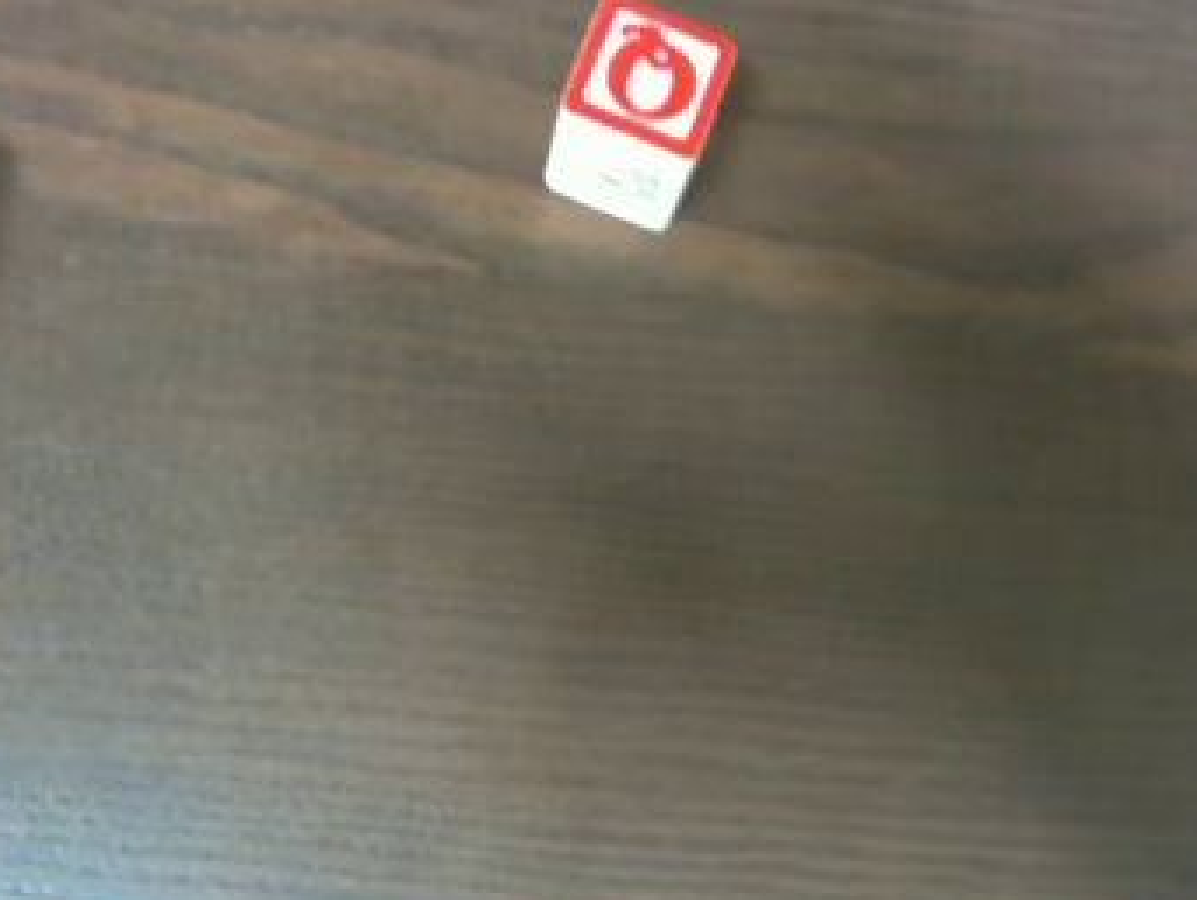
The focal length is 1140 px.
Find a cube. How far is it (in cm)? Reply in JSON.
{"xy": [652, 71], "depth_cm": 22.7}
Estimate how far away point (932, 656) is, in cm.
24.8
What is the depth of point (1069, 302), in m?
0.264
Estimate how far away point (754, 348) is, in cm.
25.3
